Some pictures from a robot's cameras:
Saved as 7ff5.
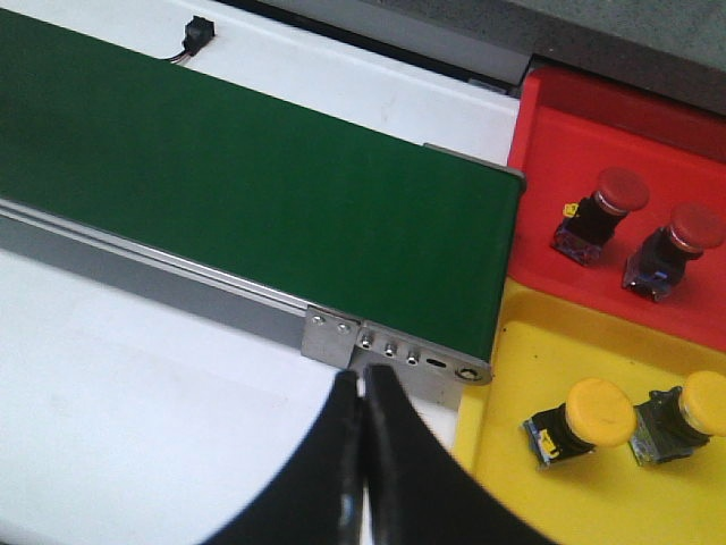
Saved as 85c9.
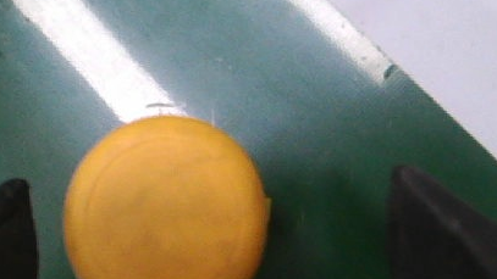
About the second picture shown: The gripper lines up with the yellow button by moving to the left.
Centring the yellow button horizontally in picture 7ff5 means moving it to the left.
